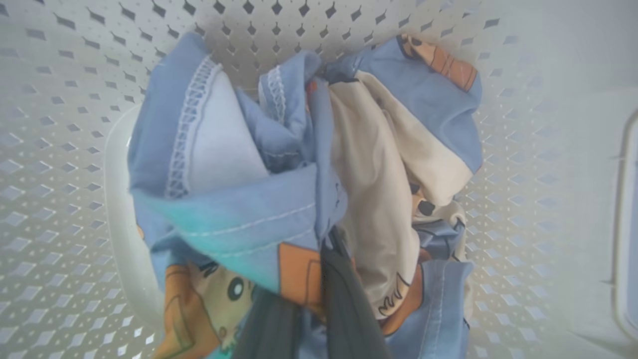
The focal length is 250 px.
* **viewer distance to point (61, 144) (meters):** 0.113
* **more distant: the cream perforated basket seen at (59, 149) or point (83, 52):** cream perforated basket seen at (59, 149)
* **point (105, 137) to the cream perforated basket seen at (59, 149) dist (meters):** 0.020
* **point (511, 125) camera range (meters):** 0.115
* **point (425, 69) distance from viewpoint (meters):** 0.106
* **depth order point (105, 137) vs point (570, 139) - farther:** point (105, 137)
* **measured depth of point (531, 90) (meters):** 0.101
